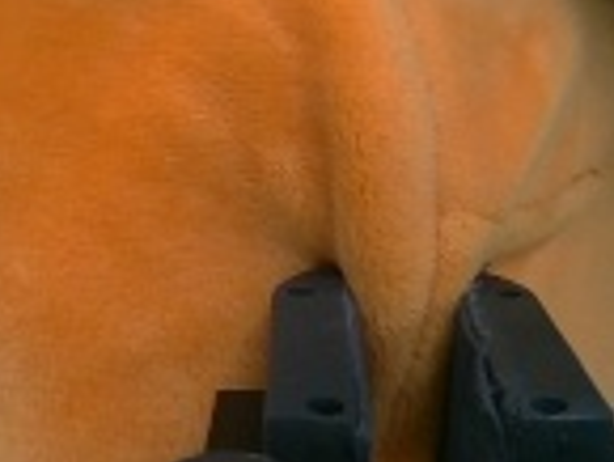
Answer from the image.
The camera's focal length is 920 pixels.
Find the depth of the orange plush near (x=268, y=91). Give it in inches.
3.5in
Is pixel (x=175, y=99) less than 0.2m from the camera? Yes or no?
yes
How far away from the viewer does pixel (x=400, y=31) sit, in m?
0.091m
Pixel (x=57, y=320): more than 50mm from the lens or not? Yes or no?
yes
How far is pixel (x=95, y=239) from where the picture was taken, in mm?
94mm
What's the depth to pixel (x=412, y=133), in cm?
8.5cm
